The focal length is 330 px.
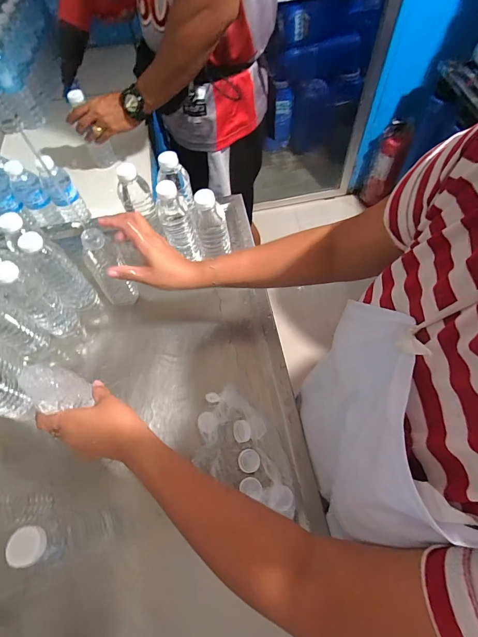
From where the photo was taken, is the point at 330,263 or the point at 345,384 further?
the point at 330,263

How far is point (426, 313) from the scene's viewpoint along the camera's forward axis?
254 mm

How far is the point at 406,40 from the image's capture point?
1320mm

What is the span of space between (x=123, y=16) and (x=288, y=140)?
4.961 feet

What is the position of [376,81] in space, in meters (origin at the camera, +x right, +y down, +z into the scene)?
(0.600, -1.036, 1.428)

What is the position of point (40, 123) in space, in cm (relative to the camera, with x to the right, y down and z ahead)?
(-57.7, -56.5, 94.9)

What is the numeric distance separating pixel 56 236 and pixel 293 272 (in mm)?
529

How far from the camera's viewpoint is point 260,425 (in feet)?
1.649

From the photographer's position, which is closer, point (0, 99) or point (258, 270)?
point (258, 270)

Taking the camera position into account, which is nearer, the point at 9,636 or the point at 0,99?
the point at 9,636

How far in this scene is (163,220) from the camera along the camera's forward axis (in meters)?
0.577

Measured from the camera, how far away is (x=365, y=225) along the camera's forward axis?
438mm

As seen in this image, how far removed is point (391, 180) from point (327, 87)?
0.769 metres

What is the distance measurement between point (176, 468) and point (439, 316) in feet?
0.970

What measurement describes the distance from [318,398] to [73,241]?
23.56 inches

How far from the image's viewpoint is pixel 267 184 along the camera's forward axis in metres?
2.141

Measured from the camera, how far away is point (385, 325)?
0.286m

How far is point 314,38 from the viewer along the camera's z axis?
1696 millimetres

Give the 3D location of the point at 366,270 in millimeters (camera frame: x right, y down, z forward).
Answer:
(183, -70, 471)

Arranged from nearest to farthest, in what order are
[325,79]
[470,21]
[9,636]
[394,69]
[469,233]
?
[469,233] < [9,636] < [470,21] < [394,69] < [325,79]

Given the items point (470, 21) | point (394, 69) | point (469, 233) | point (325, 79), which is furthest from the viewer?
point (325, 79)

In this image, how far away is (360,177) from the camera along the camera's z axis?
181.6 centimetres

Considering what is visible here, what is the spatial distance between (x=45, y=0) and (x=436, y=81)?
1385 mm
